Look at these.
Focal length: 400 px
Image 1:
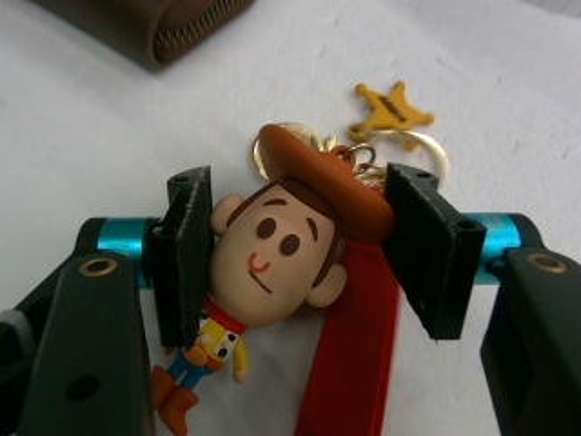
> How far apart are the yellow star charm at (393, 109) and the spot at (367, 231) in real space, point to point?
74mm
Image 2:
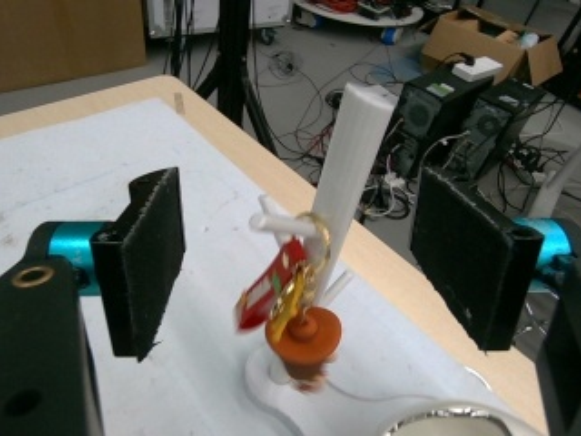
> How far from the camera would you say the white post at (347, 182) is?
164mm
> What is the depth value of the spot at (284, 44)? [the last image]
2409mm
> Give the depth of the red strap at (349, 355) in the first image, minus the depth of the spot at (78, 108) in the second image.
-475mm
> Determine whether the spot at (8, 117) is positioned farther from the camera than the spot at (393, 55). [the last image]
nope
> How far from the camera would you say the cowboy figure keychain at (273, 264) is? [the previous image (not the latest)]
74mm
